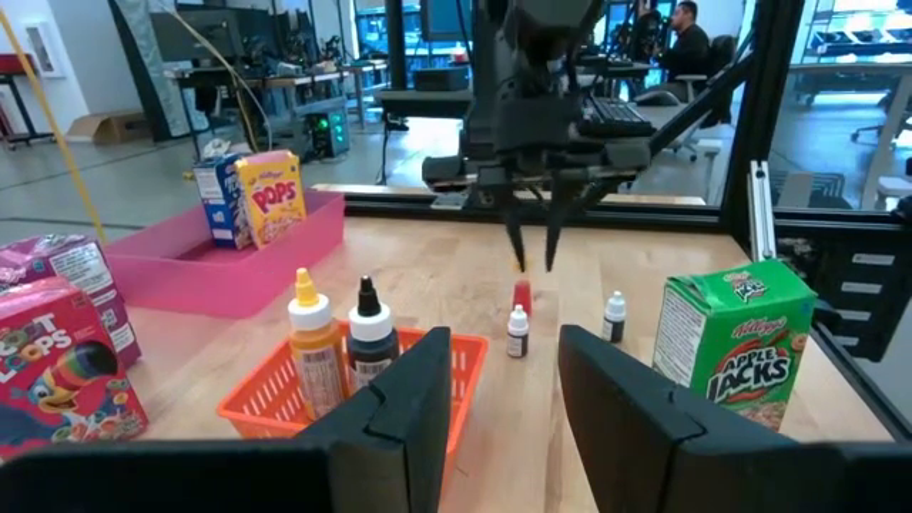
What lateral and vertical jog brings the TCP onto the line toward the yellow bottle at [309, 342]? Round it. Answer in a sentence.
To center the yellow bottle at [309, 342] on the tool axis, the gripper moves 11 cm to the left and 10 cm down.

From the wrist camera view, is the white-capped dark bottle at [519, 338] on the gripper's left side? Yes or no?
No.

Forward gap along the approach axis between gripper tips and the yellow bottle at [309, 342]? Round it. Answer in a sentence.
The remaining forward travel before the fingers are even with the yellow bottle at [309, 342] is 18 cm.

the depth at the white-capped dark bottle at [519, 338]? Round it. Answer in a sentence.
Along the camera's viewing axis, the white-capped dark bottle at [519, 338] is 40 cm out.

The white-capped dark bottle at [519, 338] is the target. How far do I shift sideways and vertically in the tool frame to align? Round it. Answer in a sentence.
The alignment correction needed for the white-capped dark bottle at [519, 338] in the end effector's frame is 4 cm to the right and 15 cm down.

